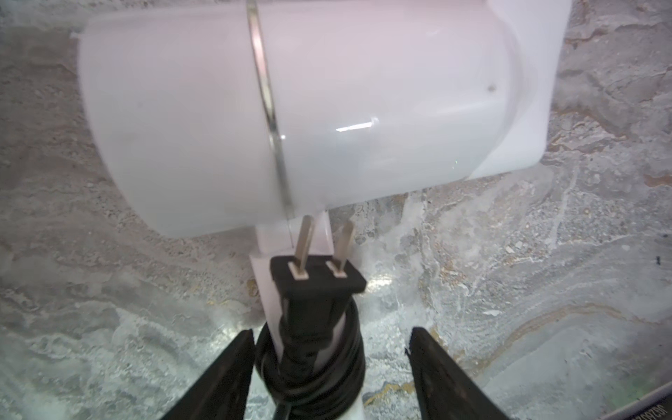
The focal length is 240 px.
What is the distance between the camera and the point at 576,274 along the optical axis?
15.8cm

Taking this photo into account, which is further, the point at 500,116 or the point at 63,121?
the point at 63,121

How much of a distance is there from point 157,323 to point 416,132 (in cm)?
14.5

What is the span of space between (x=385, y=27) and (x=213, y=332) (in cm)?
14.5

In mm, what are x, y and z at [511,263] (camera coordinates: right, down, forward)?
(113, 34, 149)

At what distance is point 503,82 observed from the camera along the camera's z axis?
0.238ft

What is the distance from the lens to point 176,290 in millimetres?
119

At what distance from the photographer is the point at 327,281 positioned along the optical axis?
0.071 metres

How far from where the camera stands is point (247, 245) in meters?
0.123

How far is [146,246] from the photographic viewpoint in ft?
0.381

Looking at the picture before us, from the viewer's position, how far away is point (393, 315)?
0.455 feet

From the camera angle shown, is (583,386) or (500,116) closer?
(500,116)

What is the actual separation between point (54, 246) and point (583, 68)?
0.308m

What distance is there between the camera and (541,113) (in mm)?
94

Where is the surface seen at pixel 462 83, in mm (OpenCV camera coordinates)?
(38, -34, 70)

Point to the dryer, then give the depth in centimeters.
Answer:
[291,109], 6.0 centimeters

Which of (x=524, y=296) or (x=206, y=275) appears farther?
(x=524, y=296)

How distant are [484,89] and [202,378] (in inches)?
4.58
